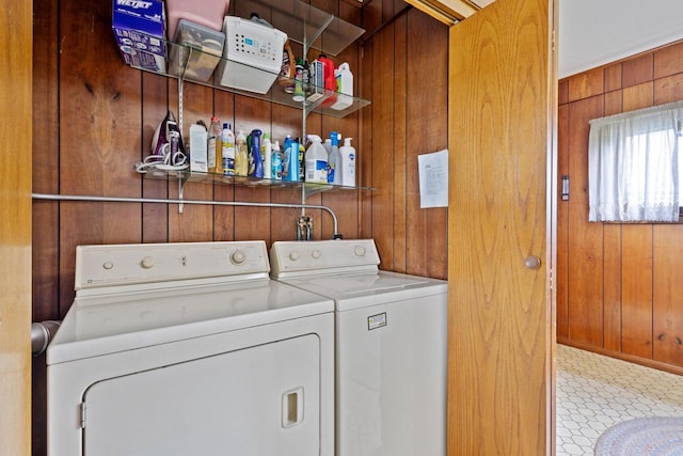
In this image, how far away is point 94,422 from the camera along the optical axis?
2.52 feet

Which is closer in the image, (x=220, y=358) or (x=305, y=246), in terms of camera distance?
(x=220, y=358)

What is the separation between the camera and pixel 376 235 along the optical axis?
202cm

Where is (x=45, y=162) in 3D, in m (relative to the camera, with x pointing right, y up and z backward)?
(-1.12, 0.25, -1.28)

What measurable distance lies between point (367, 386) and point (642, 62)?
3.46 m

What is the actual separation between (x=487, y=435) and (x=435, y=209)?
3.18ft

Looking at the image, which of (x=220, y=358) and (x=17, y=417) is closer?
(x=17, y=417)

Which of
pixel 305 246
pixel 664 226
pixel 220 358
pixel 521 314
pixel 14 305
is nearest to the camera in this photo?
pixel 14 305

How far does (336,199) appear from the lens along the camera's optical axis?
6.72 feet

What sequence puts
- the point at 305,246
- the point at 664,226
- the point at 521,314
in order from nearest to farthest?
the point at 521,314, the point at 305,246, the point at 664,226

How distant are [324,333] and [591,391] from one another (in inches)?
94.5

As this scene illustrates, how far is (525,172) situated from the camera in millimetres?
1247

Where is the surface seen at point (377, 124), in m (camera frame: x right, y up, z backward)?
(0.21, 0.61, -2.01)

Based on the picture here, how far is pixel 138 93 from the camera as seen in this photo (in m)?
1.46

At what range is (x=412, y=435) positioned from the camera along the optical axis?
53.8 inches

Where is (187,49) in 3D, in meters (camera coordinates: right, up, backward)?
(-0.61, 0.71, -1.35)

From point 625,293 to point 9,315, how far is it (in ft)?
12.7

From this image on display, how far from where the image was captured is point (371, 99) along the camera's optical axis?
2.05 m

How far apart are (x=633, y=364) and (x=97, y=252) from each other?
12.8ft

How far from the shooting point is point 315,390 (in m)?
1.08

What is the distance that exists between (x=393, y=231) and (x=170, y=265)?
1.12 meters

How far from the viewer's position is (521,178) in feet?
4.14

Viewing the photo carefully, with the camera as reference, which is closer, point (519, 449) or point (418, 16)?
point (519, 449)
